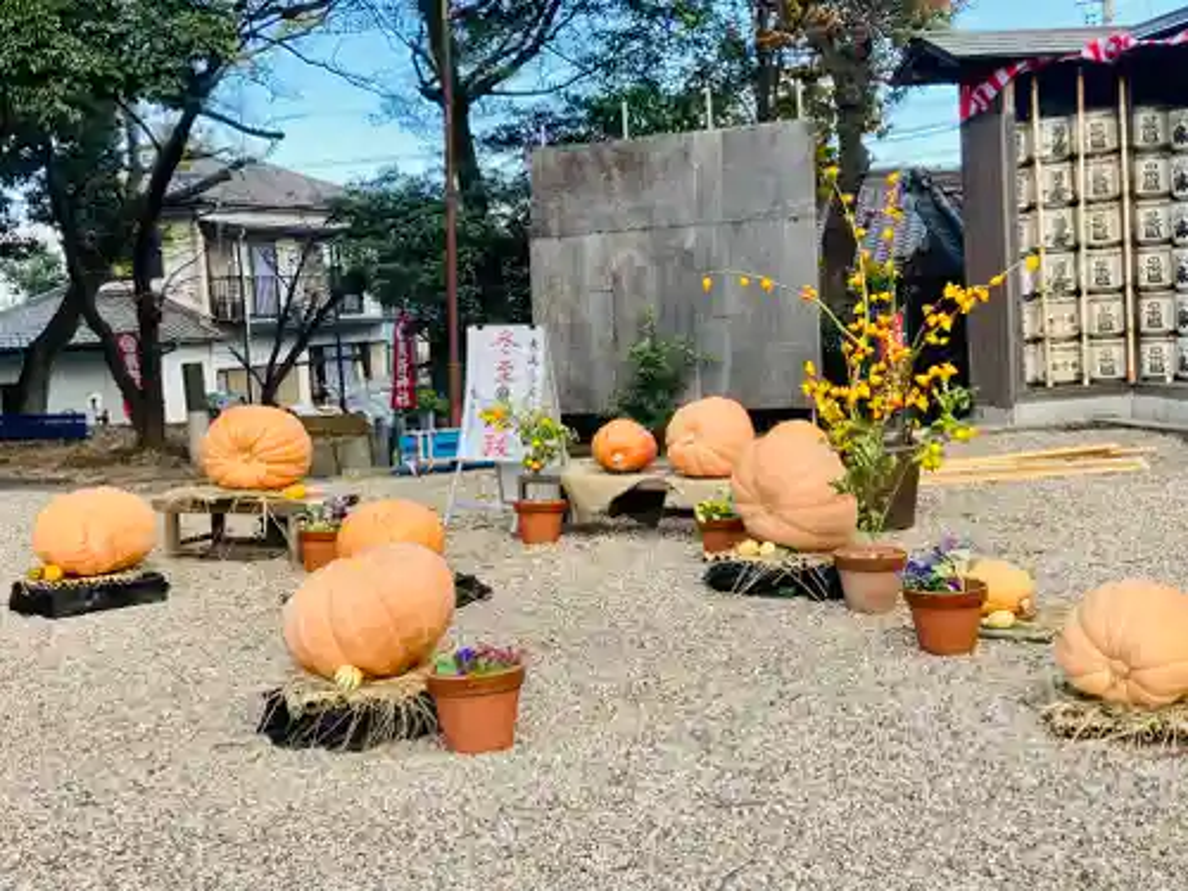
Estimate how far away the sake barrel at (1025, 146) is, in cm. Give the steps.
Edge pixels: (1024, 122), (1024, 164)
Actual span ≈ 36.4 cm
Apparent span = 164 - 122 = 42 px
Focal length ≈ 1440 px
Distance = focal length · actual span / apparent span = 1440 · 36.4 / 42 = 1248.0 cm
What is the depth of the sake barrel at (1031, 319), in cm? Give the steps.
Edge pixels: (1030, 299), (1033, 340)
Actual span ≈ 35.5 cm
Apparent span = √((1033 - 1030)² + (340 - 299)²) = 41 px
Distance = focal length · actual span / apparent span = 1440 · 35.5 / 41 = 1246.8 cm
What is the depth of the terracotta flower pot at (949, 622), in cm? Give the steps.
Edge pixels: (903, 597), (985, 597)
Actual span ≈ 30.0 cm
Apparent span = 985 - 903 = 82 px
Distance = focal length · actual span / apparent span = 1440 · 30.0 / 82 = 526.8 cm
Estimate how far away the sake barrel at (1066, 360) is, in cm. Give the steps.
Edge pixels: (1064, 341), (1064, 384)
Actual span ≈ 37.9 cm
Apparent span = 384 - 341 = 43 px
Distance = focal length · actual span / apparent span = 1440 · 37.9 / 43 = 1269.2 cm
